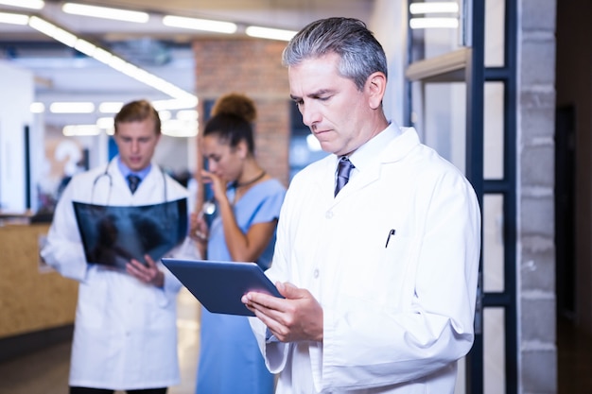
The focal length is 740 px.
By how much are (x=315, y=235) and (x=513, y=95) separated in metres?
1.23

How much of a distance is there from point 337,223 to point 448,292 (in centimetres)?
31

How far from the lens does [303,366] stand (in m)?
1.73

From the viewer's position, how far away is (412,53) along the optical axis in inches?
122

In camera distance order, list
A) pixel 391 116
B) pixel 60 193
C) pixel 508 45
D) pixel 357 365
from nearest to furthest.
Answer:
pixel 357 365 → pixel 508 45 → pixel 391 116 → pixel 60 193

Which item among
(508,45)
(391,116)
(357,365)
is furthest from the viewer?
(391,116)

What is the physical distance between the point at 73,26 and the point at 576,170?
22.3ft

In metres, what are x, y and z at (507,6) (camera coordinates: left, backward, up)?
(-0.74, -2.60, 0.67)

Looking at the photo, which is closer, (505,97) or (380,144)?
(380,144)

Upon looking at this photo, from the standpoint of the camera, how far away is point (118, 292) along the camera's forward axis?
2.79 meters

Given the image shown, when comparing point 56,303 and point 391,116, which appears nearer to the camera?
point 391,116

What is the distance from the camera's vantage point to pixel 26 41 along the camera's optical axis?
10.8m

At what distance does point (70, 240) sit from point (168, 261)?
1.49 m

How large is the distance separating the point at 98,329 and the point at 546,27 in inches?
78.5

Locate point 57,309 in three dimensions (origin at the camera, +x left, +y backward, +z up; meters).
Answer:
(2.04, -6.35, -0.96)

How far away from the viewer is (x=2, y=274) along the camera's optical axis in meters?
5.82

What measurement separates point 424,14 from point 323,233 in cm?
165

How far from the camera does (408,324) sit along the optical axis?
1.48m

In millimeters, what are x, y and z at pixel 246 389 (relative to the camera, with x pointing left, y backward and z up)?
(182, -2725, -706)

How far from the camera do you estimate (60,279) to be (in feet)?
20.8

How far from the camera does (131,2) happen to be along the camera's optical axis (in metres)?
8.65

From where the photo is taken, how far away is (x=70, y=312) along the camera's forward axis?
257 inches

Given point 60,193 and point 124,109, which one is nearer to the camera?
point 124,109
